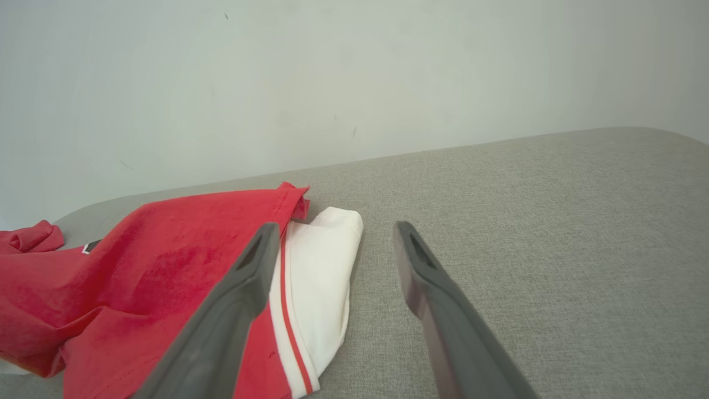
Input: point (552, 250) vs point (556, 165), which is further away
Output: Point (556, 165).
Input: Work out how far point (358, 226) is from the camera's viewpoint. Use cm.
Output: ~24 cm.
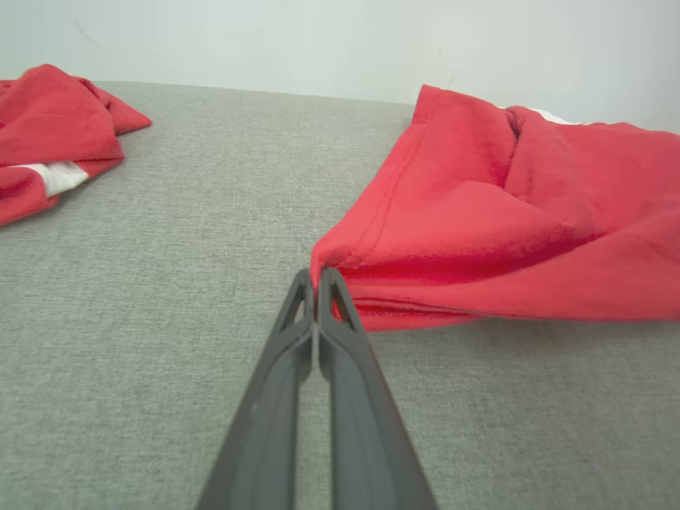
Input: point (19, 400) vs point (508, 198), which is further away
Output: Point (508, 198).
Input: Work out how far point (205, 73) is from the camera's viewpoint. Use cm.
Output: ~49 cm.
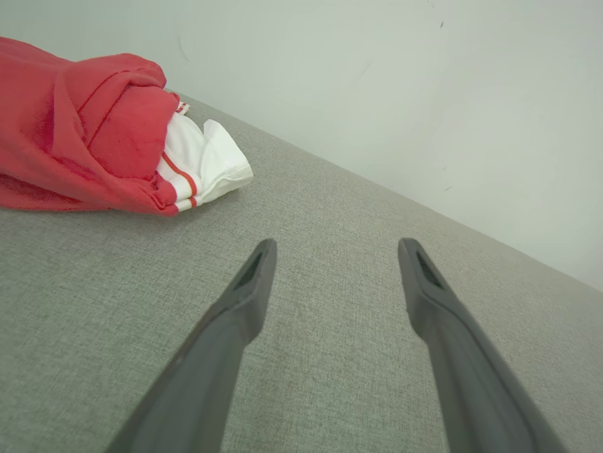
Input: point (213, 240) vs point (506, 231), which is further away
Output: Point (506, 231).
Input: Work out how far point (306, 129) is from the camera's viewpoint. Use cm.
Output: ~56 cm.
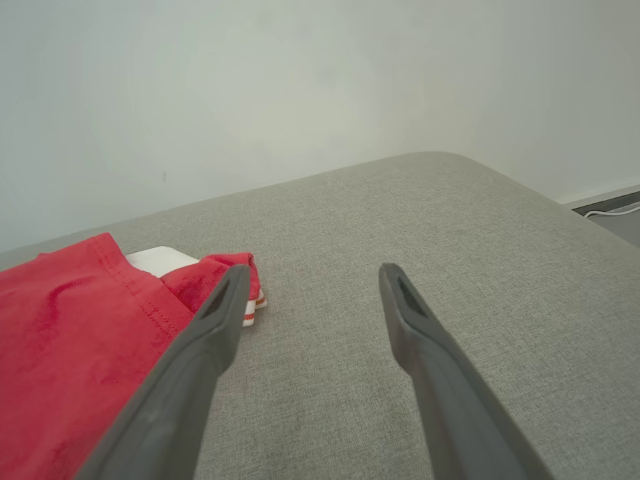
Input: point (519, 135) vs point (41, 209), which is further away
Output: Point (519, 135).
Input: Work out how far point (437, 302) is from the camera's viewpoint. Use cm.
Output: ~21 cm.
